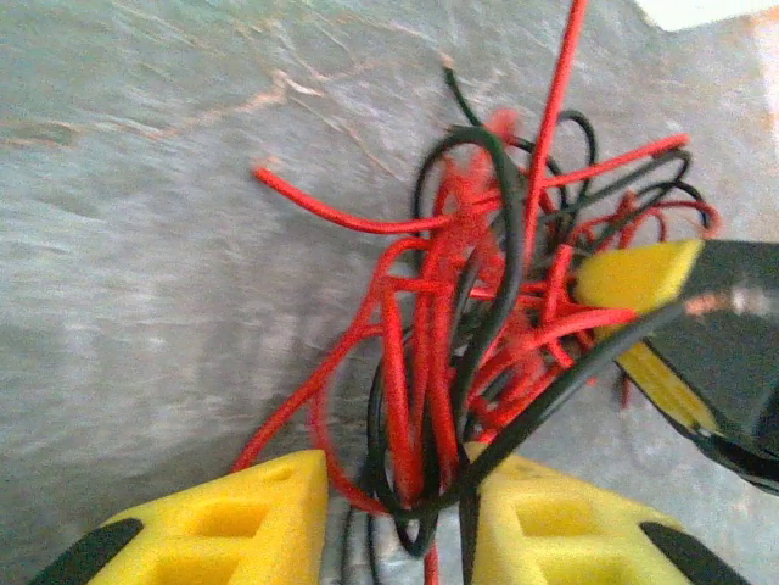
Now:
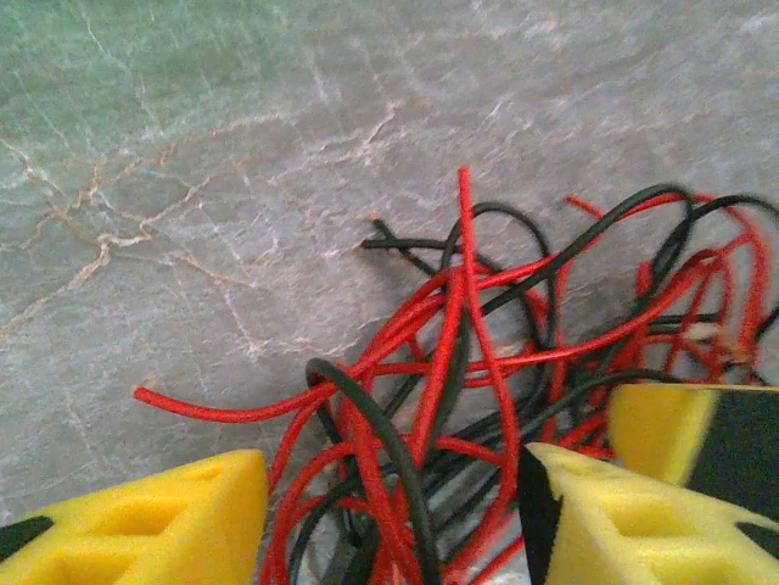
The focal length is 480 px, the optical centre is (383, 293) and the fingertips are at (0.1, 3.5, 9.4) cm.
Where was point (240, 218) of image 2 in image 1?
[392, 112]
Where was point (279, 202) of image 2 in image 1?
[422, 114]
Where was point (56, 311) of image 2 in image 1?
[229, 130]
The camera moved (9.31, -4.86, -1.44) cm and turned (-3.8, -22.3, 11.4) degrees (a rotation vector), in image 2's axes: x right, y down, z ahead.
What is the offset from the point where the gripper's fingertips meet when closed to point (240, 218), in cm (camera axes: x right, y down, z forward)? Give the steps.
Same point in image 1: (392, 112)
Lens distortion: small
With the camera's turn undone = (392, 112) rotated by (3.8, 22.3, -11.4) degrees = (547, 42)
Shift in x = 547 − 240 = 307 px
Pixels from centre = 547 − 383 = 164 px
Depth = (focal length × move right − pixels from centre × move ahead) ÷ shift = (480 × 9.31 − 164 × (-1.44)) ÷ 307 = (4468.8 − (-236.16)) ÷ 307 = 4704.96 ÷ 307 = 15.3 cm
Right of the camera = (x − centre x) × depth ÷ focal length = (240 − 383) × 15.3 ÷ 480 = -4.6 cm
Down from the camera = (y − centre y) × depth ÷ focal length = (218 − 293) × 15.3 ÷ 480 = -2.4 cm
Offset = (right, down, depth) − fingertips = (-4.6, -2.4, 15.3) − (0.1, 3.5, 9.4) = (-4.7, -5.9, 5.9) cm
Would closing now pinch that exact spot? no
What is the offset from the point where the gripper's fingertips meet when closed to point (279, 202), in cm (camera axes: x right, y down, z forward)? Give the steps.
Same point in image 1: (422, 114)
Lens distortion: small
With the camera's turn undone = (422, 114) rotated by (3.8, 22.3, -11.4) degrees = (583, 31)
Shift in x = 583 − 279 = 304 px
Pixels from centre = 583 − 383 = 200 px
Depth = (focal length × move right − pixels from centre × move ahead) ÷ shift = (480 × 9.31 − 200 × (-1.44)) ÷ 304 = (4468.8 − (-288)) ÷ 304 = 4756.8 ÷ 304 = 15.6 cm
Right of the camera = (x − centre x) × depth ÷ focal length = (279 − 383) × 15.6 ÷ 480 = -3.4 cm
Down from the camera = (y − centre y) × depth ÷ focal length = (202 − 293) × 15.6 ÷ 480 = -3.0 cm
Offset = (right, down, depth) − fingertips = (-3.4, -3.0, 15.6) − (0.1, 3.5, 9.4) = (-3.5, -6.5, 6.2) cm
Would closing now pinch that exact spot? no
